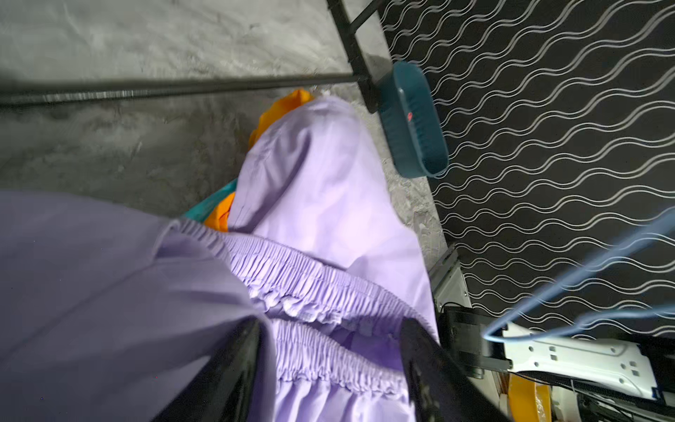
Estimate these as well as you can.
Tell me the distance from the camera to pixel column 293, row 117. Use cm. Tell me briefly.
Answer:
Approximately 19.9 centimeters.
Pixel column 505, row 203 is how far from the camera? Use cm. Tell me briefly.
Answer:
About 56.6 centimeters from the camera.
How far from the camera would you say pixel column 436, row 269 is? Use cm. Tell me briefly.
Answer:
57.6 centimeters.
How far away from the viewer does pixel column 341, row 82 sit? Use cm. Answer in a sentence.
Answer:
It's about 44.7 centimeters away.
